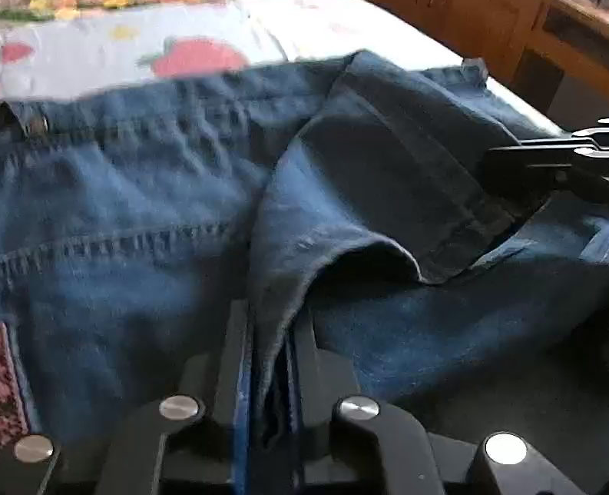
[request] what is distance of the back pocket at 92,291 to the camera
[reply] The photo places the back pocket at 92,291 at a depth of 15.4 cm.
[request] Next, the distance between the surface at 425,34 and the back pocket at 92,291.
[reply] Straight-line distance, the surface at 425,34 to the back pocket at 92,291: 151.9 cm.
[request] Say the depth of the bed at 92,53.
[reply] From where the picture was taken, the bed at 92,53 is about 30.8 cm away.
